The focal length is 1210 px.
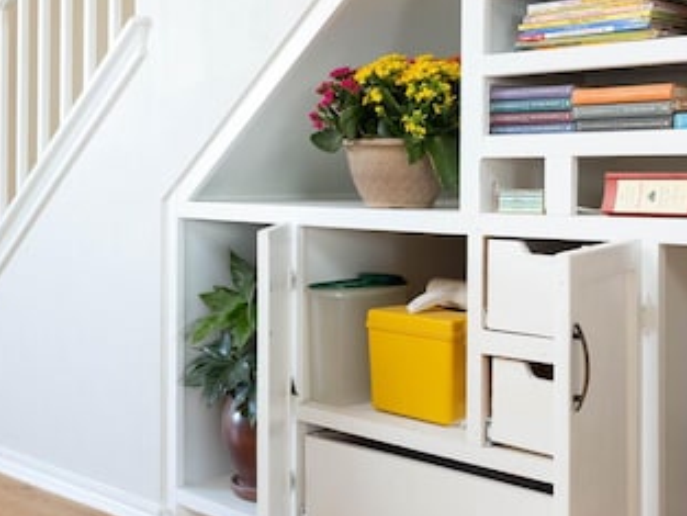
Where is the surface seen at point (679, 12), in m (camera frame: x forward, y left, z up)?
(2.02, -0.56, 0.41)

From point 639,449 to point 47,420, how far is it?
1.83m

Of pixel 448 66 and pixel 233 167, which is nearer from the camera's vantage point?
pixel 448 66

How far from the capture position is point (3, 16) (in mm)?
3480

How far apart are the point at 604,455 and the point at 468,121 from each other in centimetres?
65

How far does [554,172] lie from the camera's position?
2.08 meters

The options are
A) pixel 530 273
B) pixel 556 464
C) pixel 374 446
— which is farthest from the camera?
pixel 374 446

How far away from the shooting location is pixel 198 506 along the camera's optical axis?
111 inches

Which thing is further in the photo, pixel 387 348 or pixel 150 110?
pixel 150 110

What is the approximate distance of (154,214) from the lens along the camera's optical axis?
2.91m

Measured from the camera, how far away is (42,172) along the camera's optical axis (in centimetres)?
329

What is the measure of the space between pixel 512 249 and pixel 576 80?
0.44m

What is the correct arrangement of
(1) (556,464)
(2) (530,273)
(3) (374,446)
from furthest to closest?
(3) (374,446)
(2) (530,273)
(1) (556,464)

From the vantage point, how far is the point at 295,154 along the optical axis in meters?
2.94

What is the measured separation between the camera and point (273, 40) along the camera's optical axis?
2570 millimetres

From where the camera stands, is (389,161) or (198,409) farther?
(198,409)

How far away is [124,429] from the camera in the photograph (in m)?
3.02

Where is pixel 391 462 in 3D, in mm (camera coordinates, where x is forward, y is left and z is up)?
(2362, -93, -391)

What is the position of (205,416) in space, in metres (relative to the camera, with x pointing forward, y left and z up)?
(2.93, 0.33, -0.38)

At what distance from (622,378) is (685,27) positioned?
608mm

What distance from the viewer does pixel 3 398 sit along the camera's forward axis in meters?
3.46

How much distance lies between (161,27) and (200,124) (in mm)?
297

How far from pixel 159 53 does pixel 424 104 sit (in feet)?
2.81
